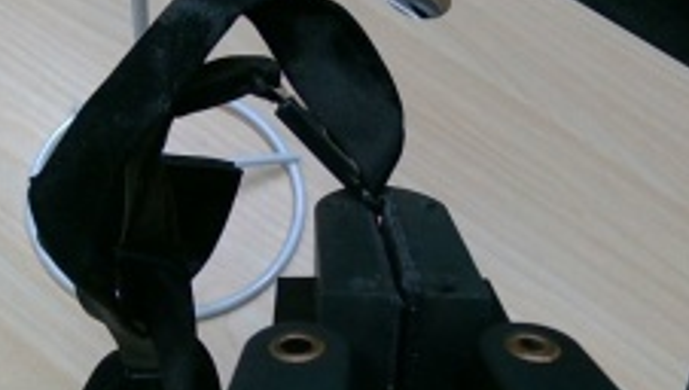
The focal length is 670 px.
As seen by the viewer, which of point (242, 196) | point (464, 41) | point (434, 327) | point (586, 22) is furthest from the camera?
point (586, 22)

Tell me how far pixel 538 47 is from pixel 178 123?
249mm

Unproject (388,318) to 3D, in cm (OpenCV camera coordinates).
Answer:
(0.5, 1.5, 7.9)

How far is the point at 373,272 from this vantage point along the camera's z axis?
0.276 feet

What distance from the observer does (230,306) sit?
308mm

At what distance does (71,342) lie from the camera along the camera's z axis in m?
0.285

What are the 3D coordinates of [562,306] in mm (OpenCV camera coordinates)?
(114, 59, 353)

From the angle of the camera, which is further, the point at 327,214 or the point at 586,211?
the point at 586,211

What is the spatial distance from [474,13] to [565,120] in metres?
0.098

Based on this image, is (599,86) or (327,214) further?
(599,86)

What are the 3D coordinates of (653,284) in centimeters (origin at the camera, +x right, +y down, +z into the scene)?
(17.1, 5.0, 37.4)

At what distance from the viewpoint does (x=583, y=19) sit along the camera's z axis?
481 mm

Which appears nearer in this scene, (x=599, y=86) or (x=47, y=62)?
(x=47, y=62)

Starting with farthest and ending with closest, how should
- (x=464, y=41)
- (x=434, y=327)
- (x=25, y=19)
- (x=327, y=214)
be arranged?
(x=464, y=41) → (x=25, y=19) → (x=327, y=214) → (x=434, y=327)

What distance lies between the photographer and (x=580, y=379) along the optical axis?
0.219 ft

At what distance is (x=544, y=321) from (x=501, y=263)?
1.44 inches

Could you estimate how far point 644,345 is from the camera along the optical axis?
352 mm

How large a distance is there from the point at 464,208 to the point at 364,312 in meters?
0.299

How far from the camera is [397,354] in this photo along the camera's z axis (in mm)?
82

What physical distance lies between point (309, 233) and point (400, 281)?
0.258 meters

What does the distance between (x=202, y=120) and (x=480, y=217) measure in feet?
0.532

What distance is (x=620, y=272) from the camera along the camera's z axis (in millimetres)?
373

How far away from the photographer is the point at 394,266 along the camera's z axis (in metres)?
0.089
